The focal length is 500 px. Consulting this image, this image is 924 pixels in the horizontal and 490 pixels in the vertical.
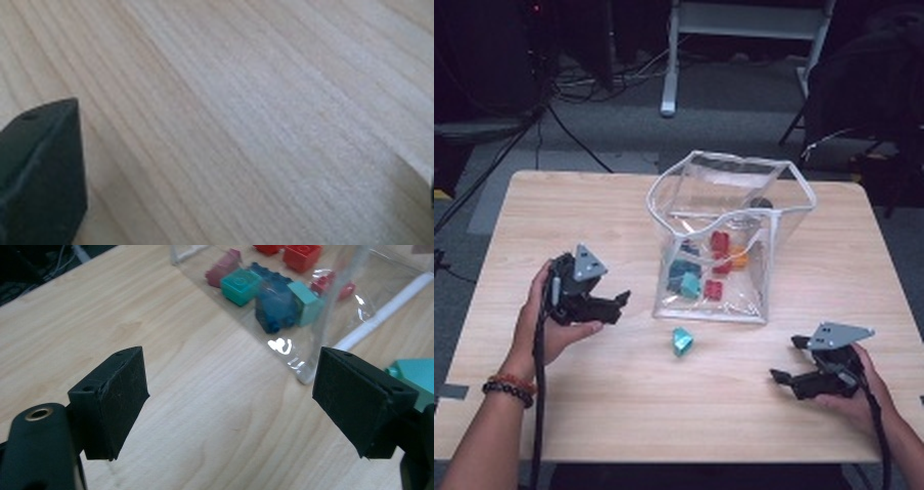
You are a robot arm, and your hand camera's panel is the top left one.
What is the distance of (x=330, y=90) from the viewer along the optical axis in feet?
0.381

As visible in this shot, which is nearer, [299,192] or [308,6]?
[299,192]

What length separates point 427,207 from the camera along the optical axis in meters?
0.104

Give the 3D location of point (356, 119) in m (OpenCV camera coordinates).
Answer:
(0.031, -0.001, 0.113)

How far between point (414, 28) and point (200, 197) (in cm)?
6.8

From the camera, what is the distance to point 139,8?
12.7cm

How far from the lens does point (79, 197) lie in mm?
98

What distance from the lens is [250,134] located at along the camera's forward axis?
0.365ft

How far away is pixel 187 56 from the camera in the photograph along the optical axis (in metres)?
0.121

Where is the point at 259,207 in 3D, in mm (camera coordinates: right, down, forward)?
(9, 17, 104)

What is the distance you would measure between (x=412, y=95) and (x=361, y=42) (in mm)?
18

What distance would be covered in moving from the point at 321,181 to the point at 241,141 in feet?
0.063

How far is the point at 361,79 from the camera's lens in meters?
0.118

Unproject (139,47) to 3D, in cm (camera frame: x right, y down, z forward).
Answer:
(-1.9, -1.8, 12.2)

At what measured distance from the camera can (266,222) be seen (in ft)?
0.337

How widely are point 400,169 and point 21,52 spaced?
0.301 ft

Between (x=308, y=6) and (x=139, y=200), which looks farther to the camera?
(x=308, y=6)

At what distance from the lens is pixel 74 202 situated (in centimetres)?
8.9

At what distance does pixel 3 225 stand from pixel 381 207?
0.074 meters

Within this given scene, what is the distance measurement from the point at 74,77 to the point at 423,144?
8.1 centimetres
